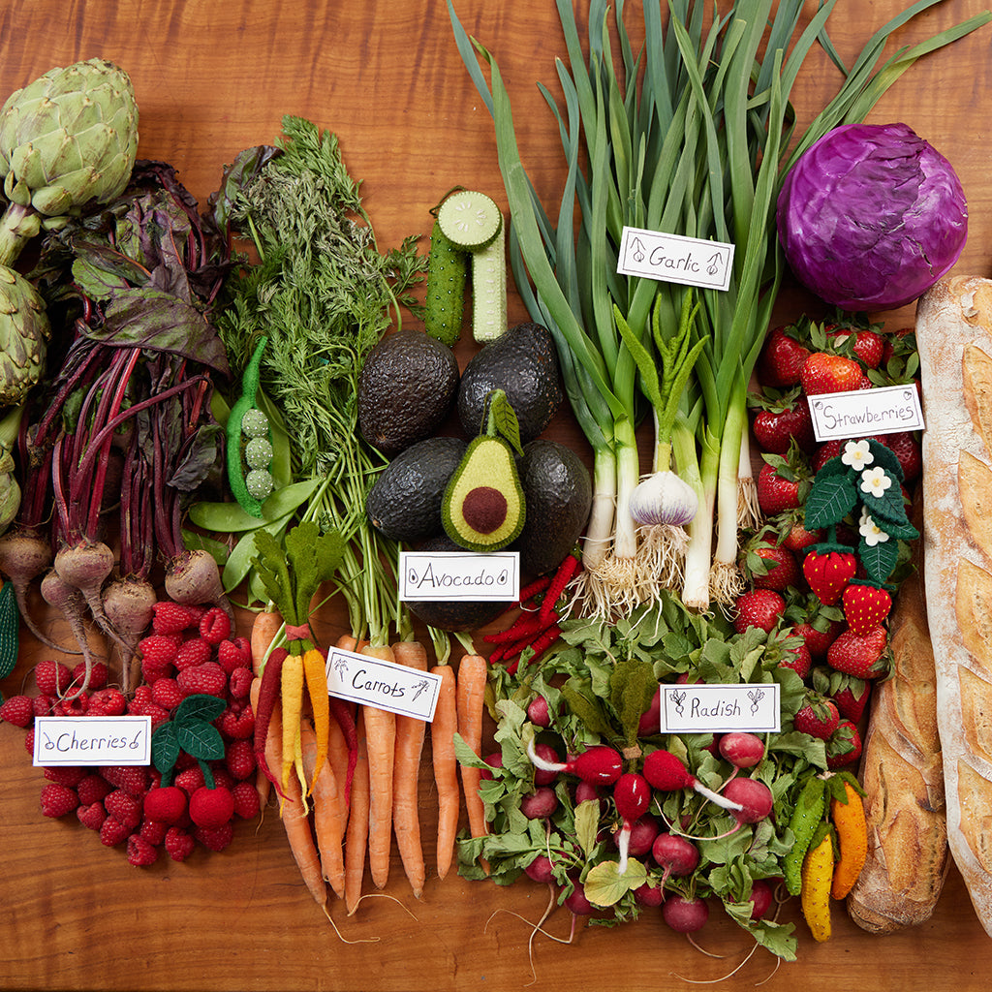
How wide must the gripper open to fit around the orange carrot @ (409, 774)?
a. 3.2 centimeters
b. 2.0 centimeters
b. 2.0 centimeters

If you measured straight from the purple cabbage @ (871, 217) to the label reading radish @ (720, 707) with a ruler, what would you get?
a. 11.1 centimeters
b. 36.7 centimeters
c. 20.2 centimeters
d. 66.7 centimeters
b. 36.7 centimeters

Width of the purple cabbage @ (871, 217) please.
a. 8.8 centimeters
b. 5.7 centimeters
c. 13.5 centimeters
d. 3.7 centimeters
c. 13.5 centimeters

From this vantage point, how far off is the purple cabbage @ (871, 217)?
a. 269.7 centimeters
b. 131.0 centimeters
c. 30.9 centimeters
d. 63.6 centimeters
d. 63.6 centimeters

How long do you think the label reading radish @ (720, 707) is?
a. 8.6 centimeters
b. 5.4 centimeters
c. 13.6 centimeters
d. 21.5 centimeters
a. 8.6 centimeters

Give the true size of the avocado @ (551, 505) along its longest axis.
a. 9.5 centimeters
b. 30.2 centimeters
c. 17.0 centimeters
a. 9.5 centimeters

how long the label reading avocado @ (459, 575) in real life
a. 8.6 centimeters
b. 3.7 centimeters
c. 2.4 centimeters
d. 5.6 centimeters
a. 8.6 centimeters

